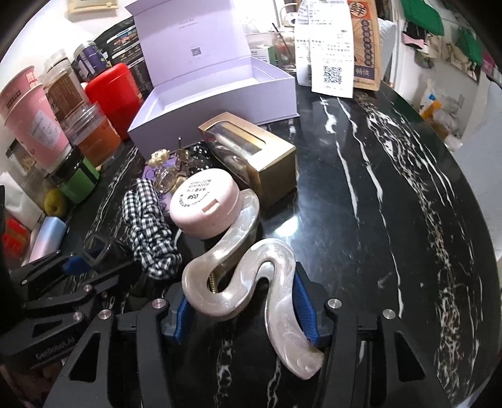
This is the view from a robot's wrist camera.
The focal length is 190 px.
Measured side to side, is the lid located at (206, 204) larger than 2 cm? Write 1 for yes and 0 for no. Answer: 1
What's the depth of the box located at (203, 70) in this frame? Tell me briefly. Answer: Around 31.6 cm.
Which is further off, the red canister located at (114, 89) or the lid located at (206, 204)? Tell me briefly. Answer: It would be the red canister.
